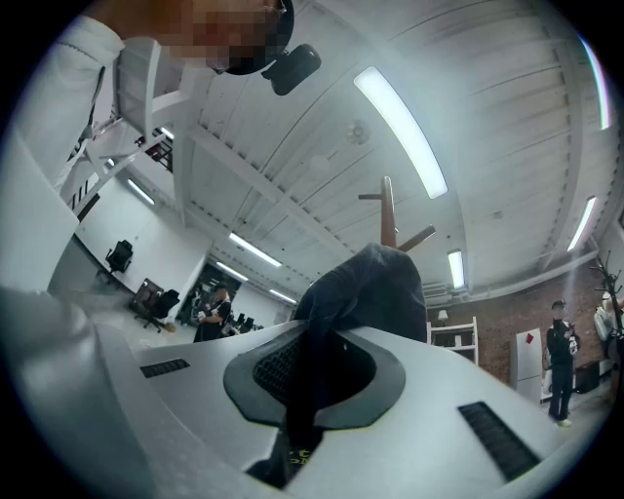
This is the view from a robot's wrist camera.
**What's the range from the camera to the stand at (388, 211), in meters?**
Roughly 0.33 meters

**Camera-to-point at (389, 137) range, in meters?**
Roughly 1.11 meters

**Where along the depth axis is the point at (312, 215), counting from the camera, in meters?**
Roughly 2.26 meters

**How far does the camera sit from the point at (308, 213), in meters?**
Roughly 2.23 meters

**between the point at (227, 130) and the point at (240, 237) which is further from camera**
The point at (240, 237)

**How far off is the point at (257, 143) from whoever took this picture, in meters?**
Roughly 1.48 meters

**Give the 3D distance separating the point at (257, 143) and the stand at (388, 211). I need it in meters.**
Roughly 1.89 meters

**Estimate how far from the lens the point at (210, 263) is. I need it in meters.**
Roughly 4.57 meters

